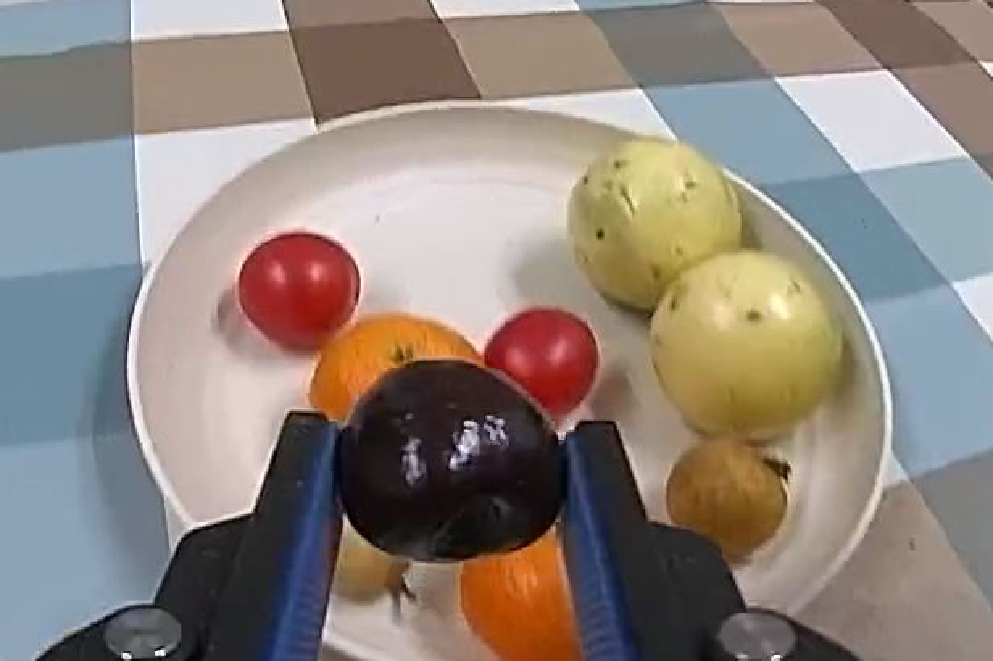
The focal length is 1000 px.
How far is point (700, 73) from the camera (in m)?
0.407
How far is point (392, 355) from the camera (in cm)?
22.5
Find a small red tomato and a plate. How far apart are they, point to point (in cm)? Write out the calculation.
Small red tomato: at (302, 282), depth ≈ 25.6 cm
Plate: at (445, 203), depth ≈ 31.9 cm
Difference across the image ≈ 4.2 cm
Depth difference = 31.9 − 25.6 = 6.3 cm
Distance = √(difference across the image² + depth difference²) = √(4.2² + 6.3²) = 7.6 cm
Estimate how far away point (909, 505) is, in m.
0.244
